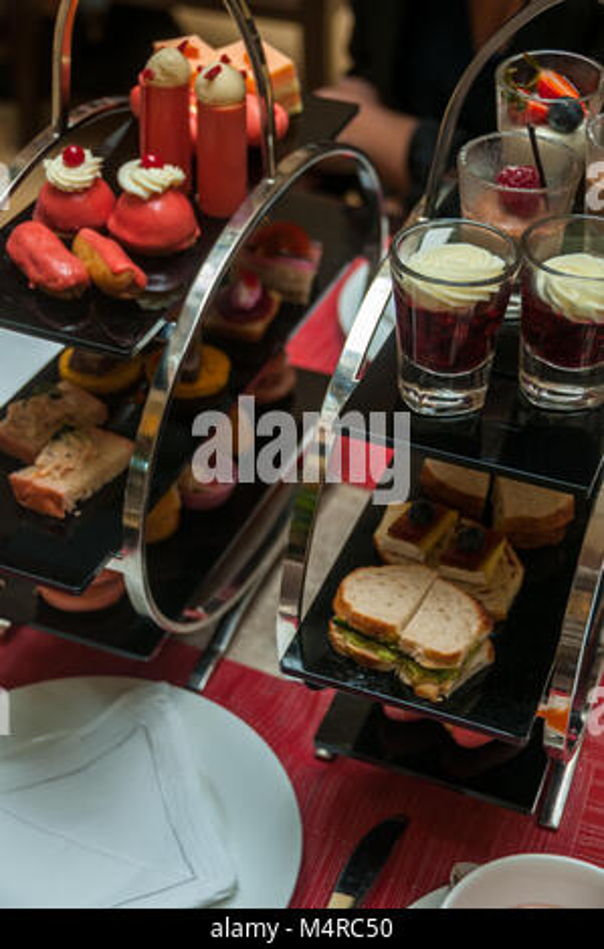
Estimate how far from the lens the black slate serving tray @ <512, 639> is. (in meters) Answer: 0.824 meters
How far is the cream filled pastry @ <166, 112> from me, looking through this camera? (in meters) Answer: 0.884 meters
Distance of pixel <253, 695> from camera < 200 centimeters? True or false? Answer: True
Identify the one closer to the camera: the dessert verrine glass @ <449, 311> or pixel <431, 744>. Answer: The dessert verrine glass @ <449, 311>
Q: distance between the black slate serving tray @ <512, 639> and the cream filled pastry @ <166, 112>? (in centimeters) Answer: 30.3 centimeters
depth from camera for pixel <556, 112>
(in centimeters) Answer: 80.0 centimeters
